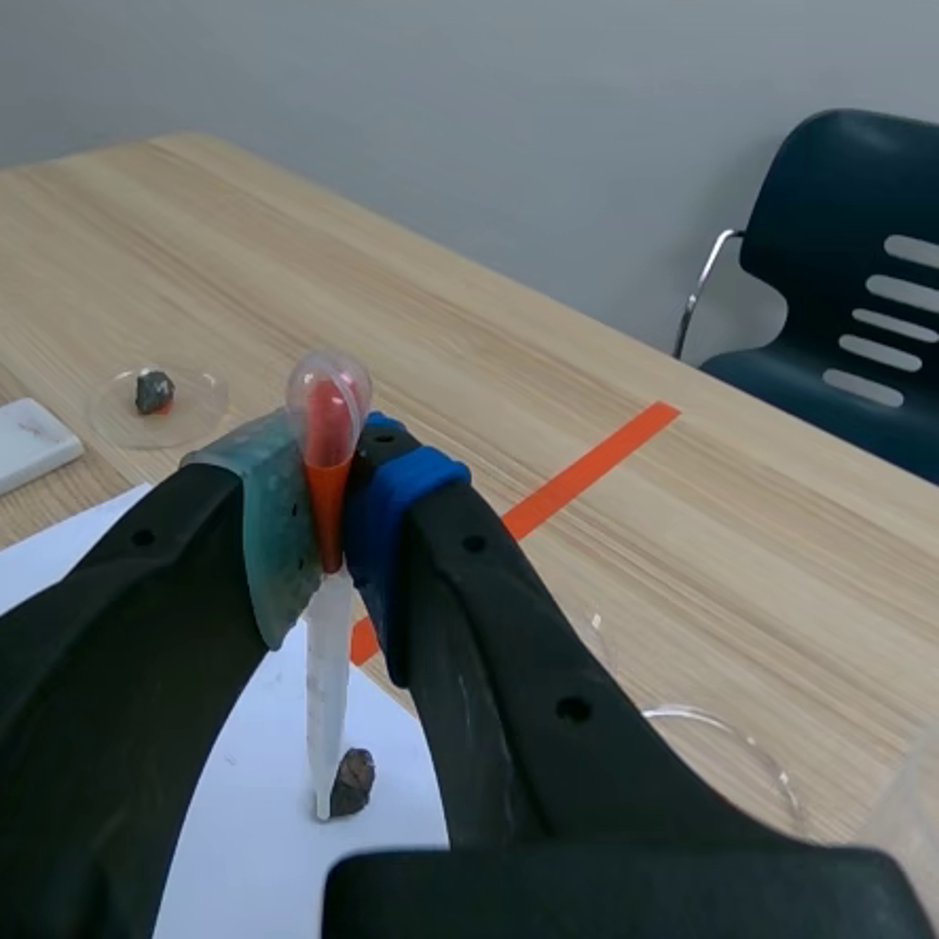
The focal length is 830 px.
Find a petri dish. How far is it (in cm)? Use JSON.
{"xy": [193, 419], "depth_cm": 54.6}
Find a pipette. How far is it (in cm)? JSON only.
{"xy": [328, 383], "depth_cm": 9.8}
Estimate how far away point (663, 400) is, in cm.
61.0
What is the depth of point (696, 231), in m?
1.209
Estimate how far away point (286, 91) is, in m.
1.201
